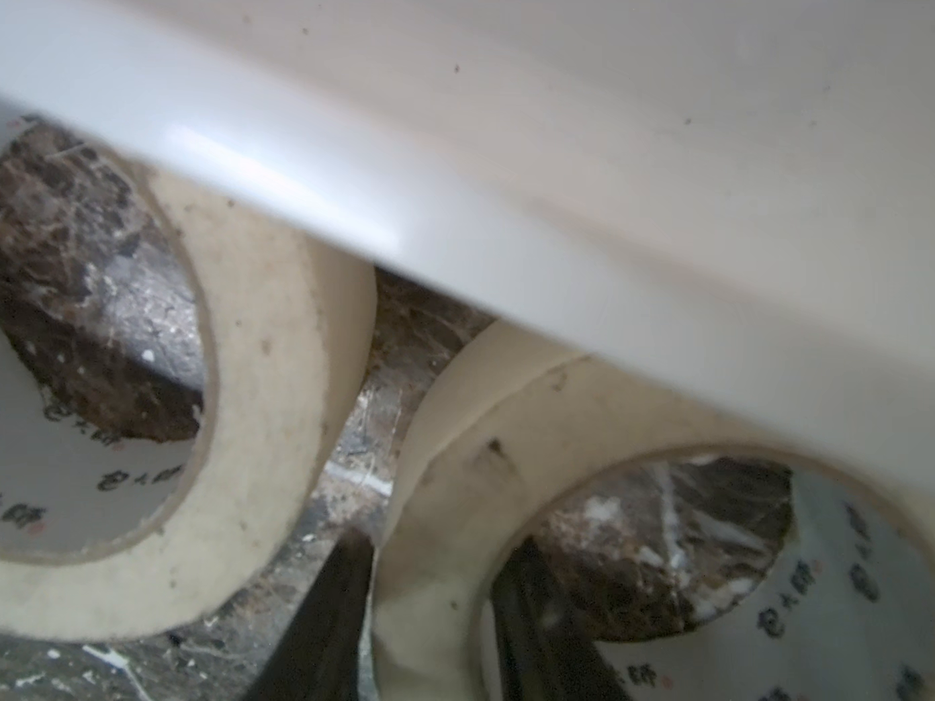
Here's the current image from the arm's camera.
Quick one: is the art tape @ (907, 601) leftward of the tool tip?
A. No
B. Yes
A
